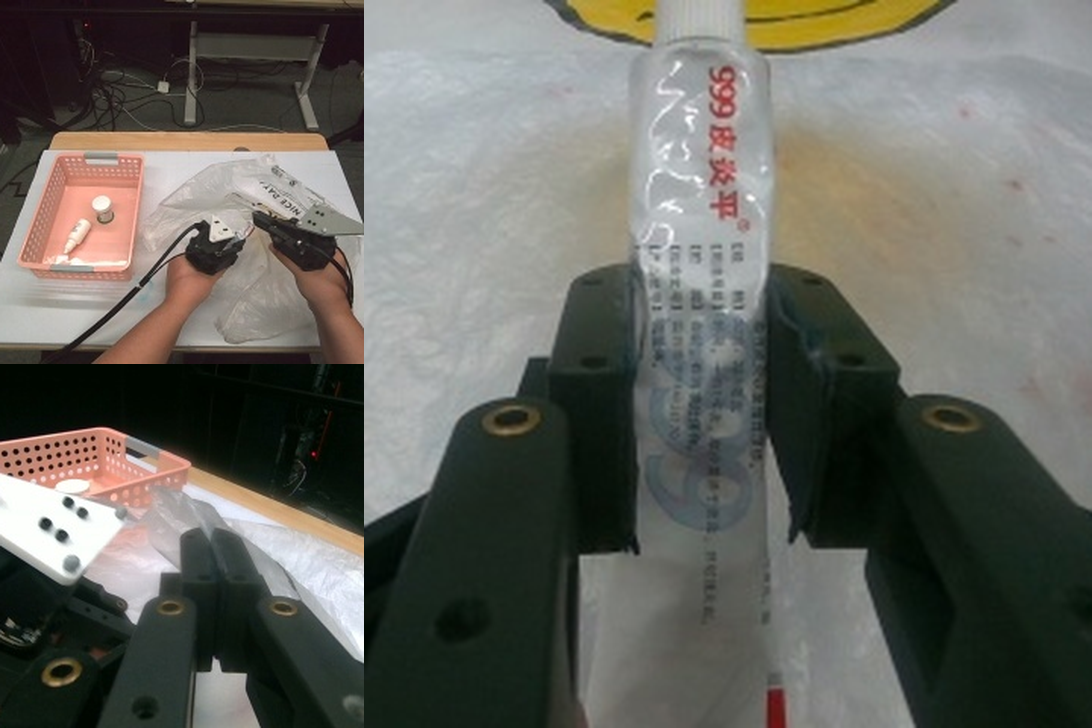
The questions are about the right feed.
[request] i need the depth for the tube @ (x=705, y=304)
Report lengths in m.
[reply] 0.098 meters.
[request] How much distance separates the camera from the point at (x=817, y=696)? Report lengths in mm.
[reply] 118 millimeters.
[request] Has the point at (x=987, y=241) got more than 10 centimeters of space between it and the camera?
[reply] Yes.
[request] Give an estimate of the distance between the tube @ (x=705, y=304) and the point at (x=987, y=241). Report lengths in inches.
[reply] 5.1 inches.
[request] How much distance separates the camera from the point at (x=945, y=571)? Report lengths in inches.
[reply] 2.5 inches.
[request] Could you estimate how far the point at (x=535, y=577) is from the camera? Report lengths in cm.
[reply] 5.3 centimeters.
